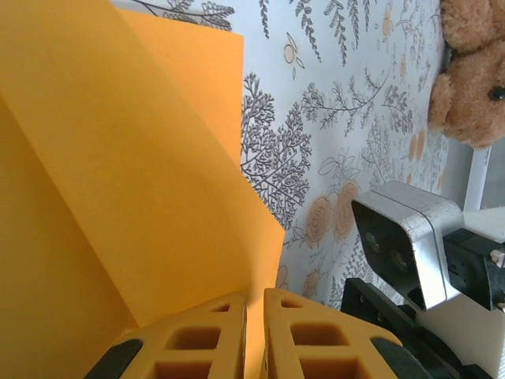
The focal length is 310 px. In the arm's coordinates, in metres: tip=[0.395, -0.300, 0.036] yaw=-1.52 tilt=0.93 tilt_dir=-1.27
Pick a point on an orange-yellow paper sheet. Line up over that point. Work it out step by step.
Orange-yellow paper sheet: at (181, 234)
Spot straight below the gripper: (199, 280)
Error right in the picture ~ -0.019 m
Error up in the picture ~ 0.027 m
Picture right, in the arm's axes = (cos(yaw), sin(yaw)) = (cos(-1.52), sin(-1.52)) = (0.051, -0.999)
Picture up, in the arm's axes = (-sin(yaw), cos(yaw)) = (0.999, 0.051)
Move = error right * picture right + error up * picture up = -0.019 * (0.051, -0.999) + 0.027 * (0.999, 0.051) = (0.026, 0.020) m
Goal = tip + move = (0.395, -0.300) + (0.026, 0.020) = (0.421, -0.280) m
Distance to move = sqrt(0.026**2 + 0.020**2) = 0.033 m
Lined up before moving (within 0.02 m)? 0.033 >= 0.02, so no
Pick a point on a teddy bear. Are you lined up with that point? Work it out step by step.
Teddy bear: at (467, 103)
Spot straight below the gripper: (199, 280)
Error right in the picture ~ 0.377 m
Error up in the picture ~ 0.062 m
Picture right, in the arm's axes = (cos(yaw), sin(yaw)) = (cos(-1.52), sin(-1.52)) = (0.051, -0.999)
Picture up, in the arm's axes = (-sin(yaw), cos(yaw)) = (0.999, 0.051)
Move = error right * picture right + error up * picture up = 0.377 * (0.051, -0.999) + 0.062 * (0.999, 0.051) = (0.081, -0.373) m
Goal = tip + move = (0.395, -0.300) + (0.081, -0.373) = (0.476, -0.673) m
Distance to move = sqrt(0.081**2 + (-0.373)**2) = 0.382 m
Lined up (within 0.02 m)? 0.382 >= 0.02, so no
